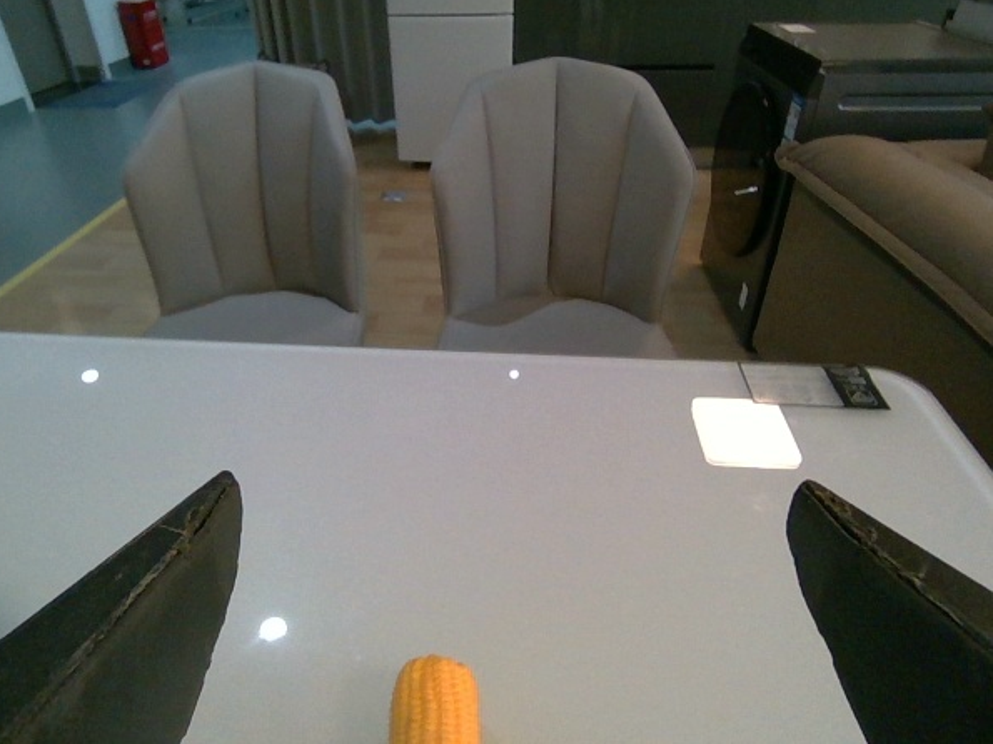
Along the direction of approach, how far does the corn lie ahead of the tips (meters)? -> Approximately 0.14m.
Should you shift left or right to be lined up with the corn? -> Left.
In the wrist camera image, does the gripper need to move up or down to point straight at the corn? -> Down.
